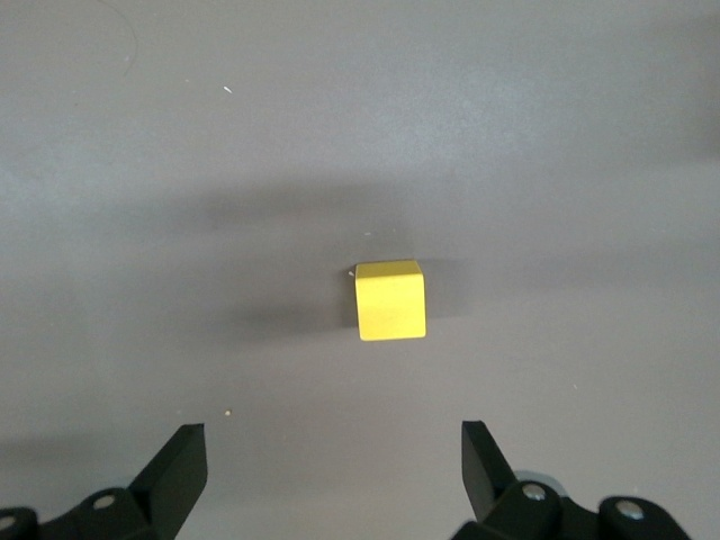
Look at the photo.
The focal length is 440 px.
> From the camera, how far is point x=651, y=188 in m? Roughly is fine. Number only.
0.35
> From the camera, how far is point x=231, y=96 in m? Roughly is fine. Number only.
0.33
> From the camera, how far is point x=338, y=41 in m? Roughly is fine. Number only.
0.32
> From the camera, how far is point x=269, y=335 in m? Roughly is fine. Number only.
0.38
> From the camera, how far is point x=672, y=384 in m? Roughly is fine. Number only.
0.39
